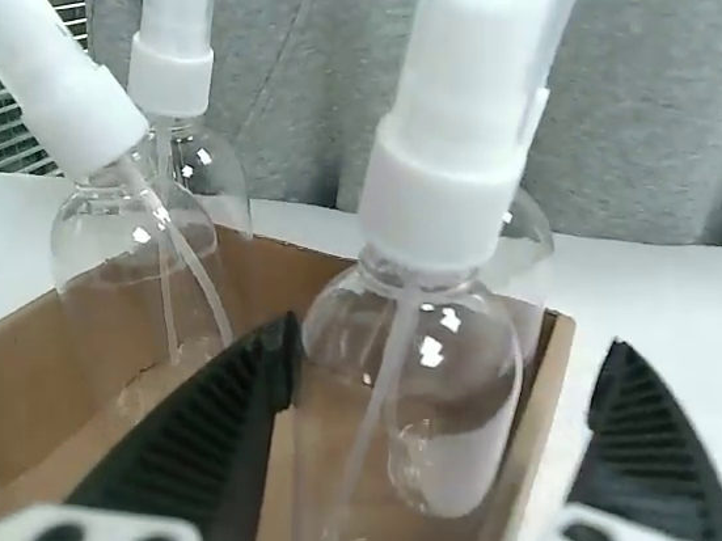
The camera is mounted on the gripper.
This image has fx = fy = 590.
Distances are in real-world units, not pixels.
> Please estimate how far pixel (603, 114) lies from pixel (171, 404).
11 in
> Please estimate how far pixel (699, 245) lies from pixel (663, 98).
4 in
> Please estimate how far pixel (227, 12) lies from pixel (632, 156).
9 in
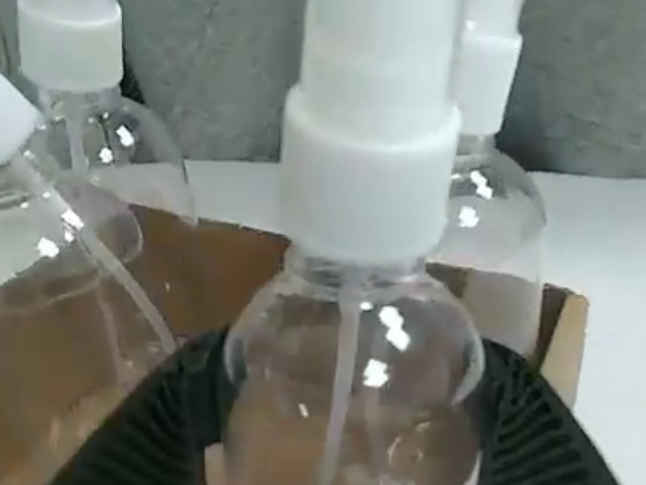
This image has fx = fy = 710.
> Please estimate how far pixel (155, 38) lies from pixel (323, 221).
12 in
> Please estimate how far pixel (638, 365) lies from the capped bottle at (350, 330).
7 in
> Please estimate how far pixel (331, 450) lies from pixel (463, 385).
1 in
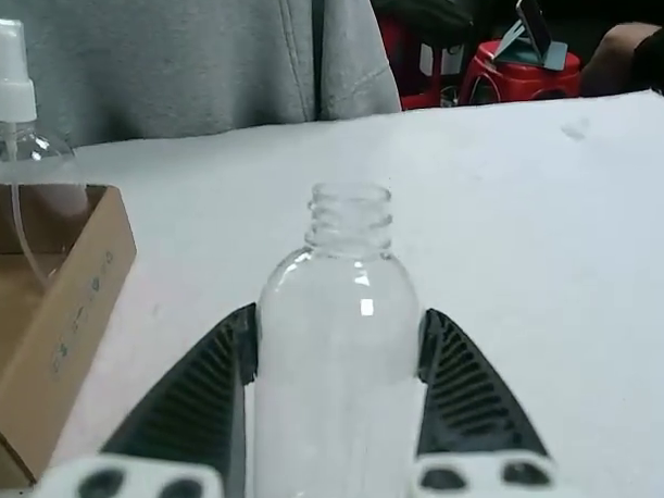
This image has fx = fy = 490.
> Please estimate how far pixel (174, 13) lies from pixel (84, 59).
3 in
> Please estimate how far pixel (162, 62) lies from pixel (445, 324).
15 in
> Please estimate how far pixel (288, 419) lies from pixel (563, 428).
7 in
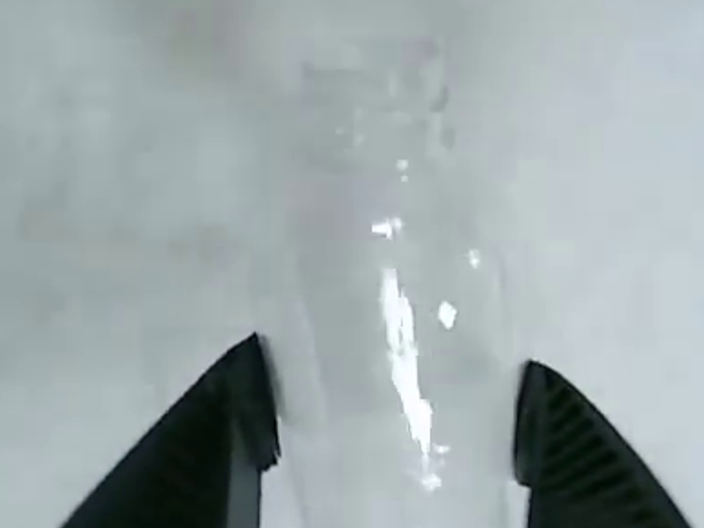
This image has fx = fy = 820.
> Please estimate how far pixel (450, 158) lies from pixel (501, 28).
1 in
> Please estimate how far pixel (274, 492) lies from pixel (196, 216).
3 in
